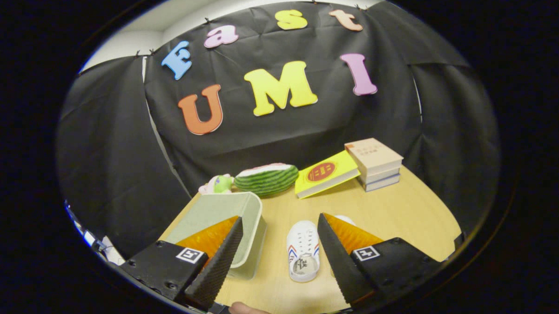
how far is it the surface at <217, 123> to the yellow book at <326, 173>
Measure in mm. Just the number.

690

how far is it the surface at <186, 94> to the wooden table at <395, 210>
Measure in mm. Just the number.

1288

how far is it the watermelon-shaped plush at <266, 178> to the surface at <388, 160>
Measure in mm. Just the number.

499

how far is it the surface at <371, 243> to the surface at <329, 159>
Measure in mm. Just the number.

634

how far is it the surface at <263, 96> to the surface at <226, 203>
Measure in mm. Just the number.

653

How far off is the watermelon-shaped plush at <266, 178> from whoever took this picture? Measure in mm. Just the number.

611

